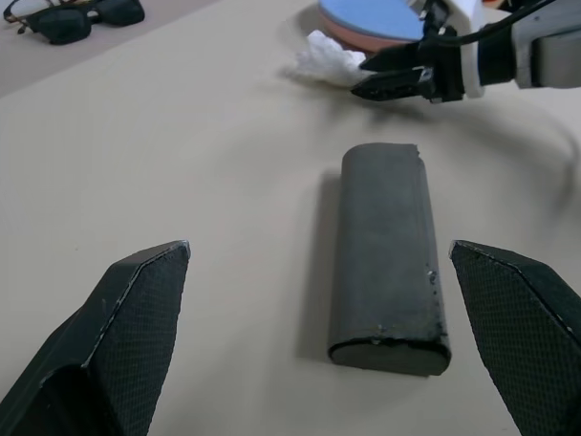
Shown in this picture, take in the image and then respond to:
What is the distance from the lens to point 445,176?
11.92 inches

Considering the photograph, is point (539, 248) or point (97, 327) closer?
point (97, 327)

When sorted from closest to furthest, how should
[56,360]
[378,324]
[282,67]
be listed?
[56,360] < [378,324] < [282,67]

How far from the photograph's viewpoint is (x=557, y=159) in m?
0.32

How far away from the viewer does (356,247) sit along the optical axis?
214 mm

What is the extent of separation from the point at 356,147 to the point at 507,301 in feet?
0.68

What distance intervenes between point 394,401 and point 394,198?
11.5cm

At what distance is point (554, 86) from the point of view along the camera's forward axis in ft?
0.92

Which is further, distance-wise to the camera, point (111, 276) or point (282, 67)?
point (282, 67)

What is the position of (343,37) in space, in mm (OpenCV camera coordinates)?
(61, -209, 435)

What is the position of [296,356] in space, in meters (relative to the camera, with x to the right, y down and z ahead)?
(0.003, 0.076, 0.207)

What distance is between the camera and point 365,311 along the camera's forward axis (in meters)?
0.18

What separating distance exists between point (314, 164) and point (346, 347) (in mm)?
170

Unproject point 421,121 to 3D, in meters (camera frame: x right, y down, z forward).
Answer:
(0.123, -0.090, 0.352)

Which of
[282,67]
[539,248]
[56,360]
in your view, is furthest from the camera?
[282,67]

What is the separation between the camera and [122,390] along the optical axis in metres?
0.06

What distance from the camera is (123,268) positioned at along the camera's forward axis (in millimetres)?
74

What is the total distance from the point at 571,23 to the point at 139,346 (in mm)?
331

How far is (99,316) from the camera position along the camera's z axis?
0.204ft

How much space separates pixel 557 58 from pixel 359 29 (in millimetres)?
212

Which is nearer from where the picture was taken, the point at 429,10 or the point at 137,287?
the point at 137,287

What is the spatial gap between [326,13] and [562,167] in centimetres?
30.3

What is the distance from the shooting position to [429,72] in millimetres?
318
